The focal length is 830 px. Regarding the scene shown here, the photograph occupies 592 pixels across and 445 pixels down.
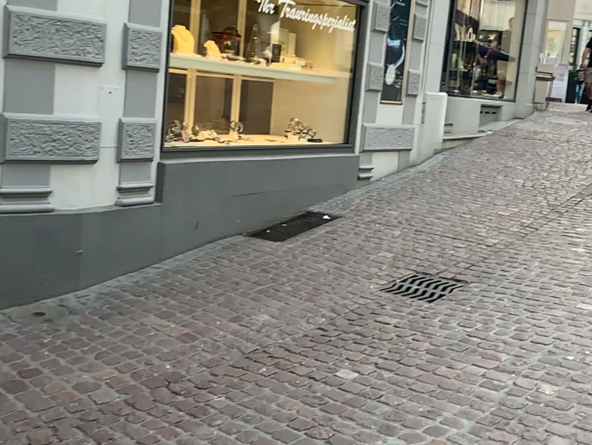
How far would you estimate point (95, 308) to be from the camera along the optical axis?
14.9 feet

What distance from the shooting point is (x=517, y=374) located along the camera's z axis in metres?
3.65

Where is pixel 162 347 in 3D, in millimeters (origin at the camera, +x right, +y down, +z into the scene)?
(-637, 593, 4029)

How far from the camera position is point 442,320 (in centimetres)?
441

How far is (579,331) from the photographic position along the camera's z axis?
425cm

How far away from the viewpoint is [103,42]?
4.72 m

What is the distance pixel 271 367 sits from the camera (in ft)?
12.4

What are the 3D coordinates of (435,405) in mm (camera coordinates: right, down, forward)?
(557, 730, 3334)

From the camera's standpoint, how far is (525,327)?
4.29 m

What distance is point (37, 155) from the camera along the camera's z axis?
454cm

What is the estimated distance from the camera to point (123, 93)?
4.92 metres

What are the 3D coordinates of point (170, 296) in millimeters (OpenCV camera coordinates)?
(-706, 413, 4731)
